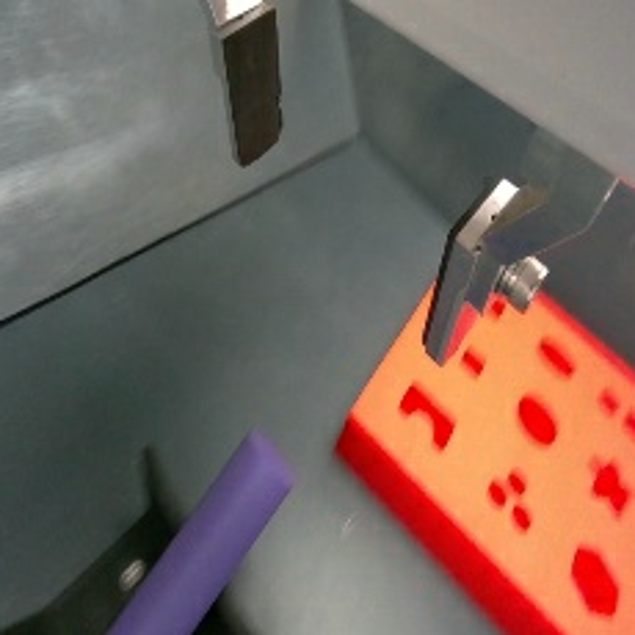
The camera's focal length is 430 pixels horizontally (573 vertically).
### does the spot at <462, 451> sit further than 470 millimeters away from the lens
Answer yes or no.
No

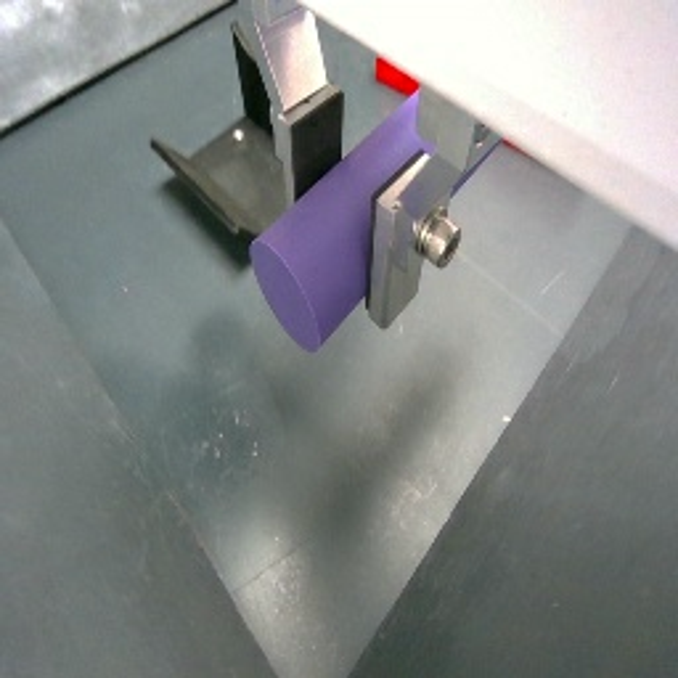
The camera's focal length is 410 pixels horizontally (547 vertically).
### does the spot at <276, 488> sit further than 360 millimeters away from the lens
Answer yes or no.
No

